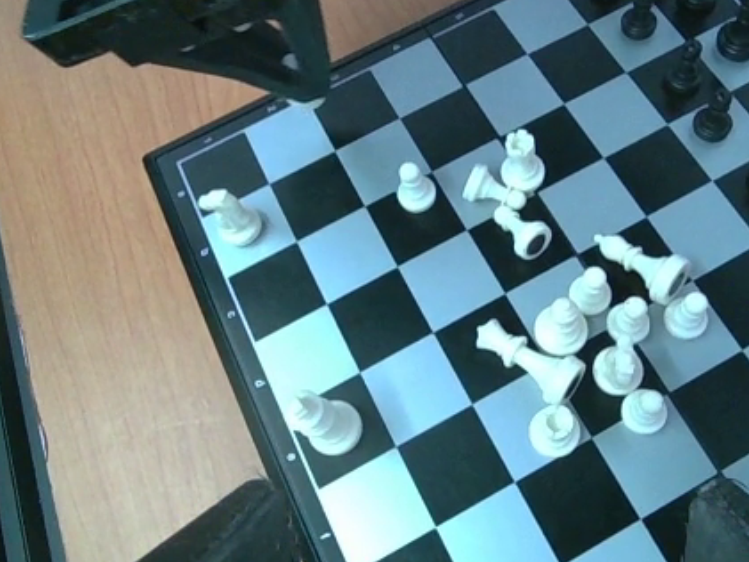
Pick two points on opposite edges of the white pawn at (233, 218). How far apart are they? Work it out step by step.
Physical span ≈ 2.6 cm
Edges: (208, 192), (254, 239)
Span in pixels = sqrt((254 - 208)^2 + (239 - 192)^2) = 66 px
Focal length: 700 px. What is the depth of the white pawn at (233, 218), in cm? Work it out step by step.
Depth = focal length * physical span / span in pixels = 700 * 2.6 / 66 = 27.6 cm
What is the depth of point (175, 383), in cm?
28.7
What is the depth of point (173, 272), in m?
0.306
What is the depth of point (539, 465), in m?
0.247
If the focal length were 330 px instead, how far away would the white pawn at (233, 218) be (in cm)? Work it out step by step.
Depth = focal length * physical span / span in pixels = 330 * 2.6 / 66 = 13.0 cm
